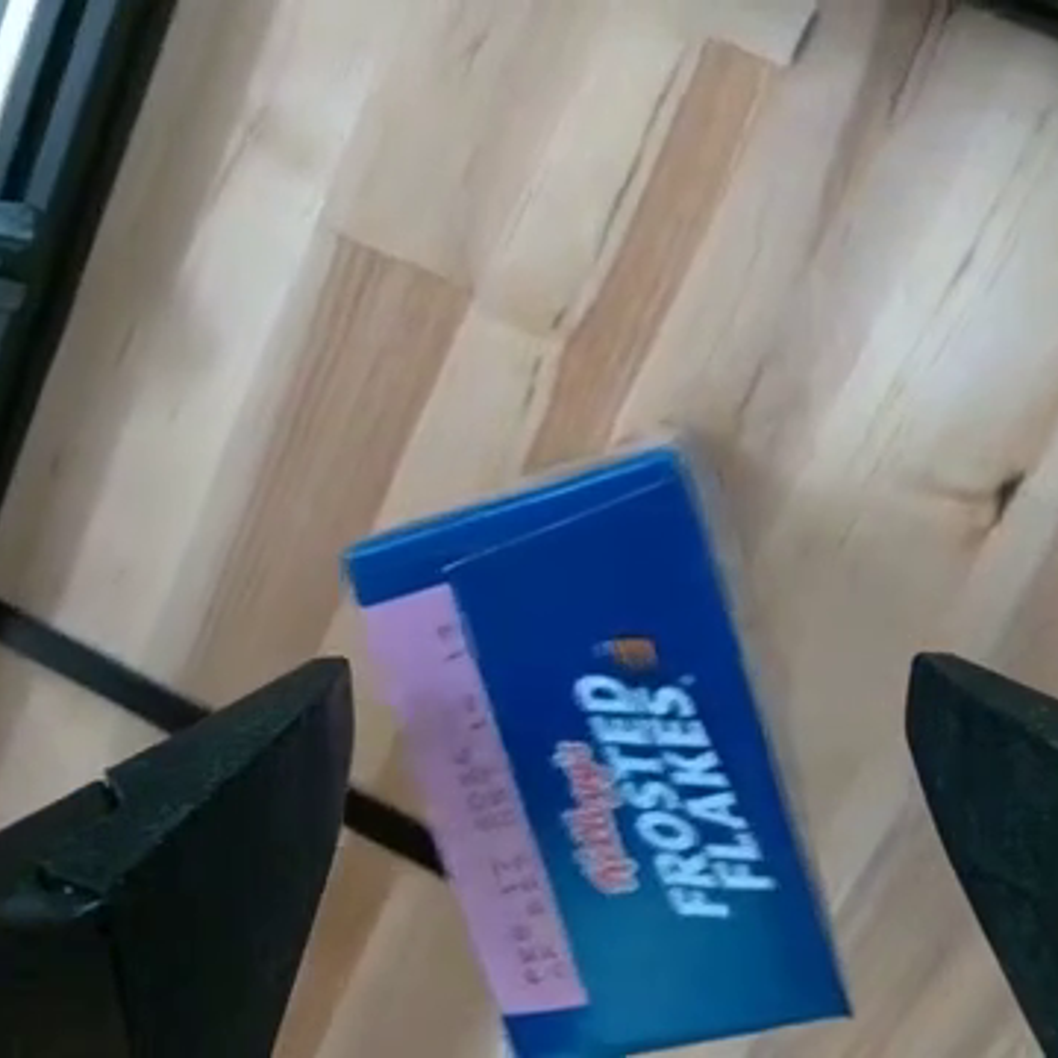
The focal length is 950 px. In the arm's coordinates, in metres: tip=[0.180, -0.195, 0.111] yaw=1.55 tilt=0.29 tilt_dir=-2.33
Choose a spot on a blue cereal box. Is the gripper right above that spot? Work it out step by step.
Blue cereal box: pixel (553, 645)
Spot straight below the gripper: (644, 687)
Gap right in the picture ≈ -0.010 m
Gap up in the picture ≈ 0.004 m
Picture right, in the arm's axes = (cos(yaw), sin(yaw)) = (cos(1.55), sin(1.55)) = (0.021, 1.000)
Picture up, in the arm's axes = (-sin(yaw), cos(yaw)) = (-1.000, 0.021)
Move = gap right × picture right + gap up × picture up = -0.010 × (0.021, 1.000) + 0.004 × (-1.000, 0.021) = (-0.004, -0.010) m
New position = tip + move = (0.180, -0.195) + (-0.004, -0.010) = (0.176, -0.205) m
Distance to move = √((-0.004)² + (-0.010)²) = 0.011 m
Lined up (within 0.02 m)? 0.011 < 0.02, so yes
